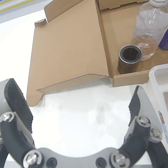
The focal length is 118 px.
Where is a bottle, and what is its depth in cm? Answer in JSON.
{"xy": [152, 28], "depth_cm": 21.8}
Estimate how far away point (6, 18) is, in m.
2.210
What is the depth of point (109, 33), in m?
0.389
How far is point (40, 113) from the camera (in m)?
0.352
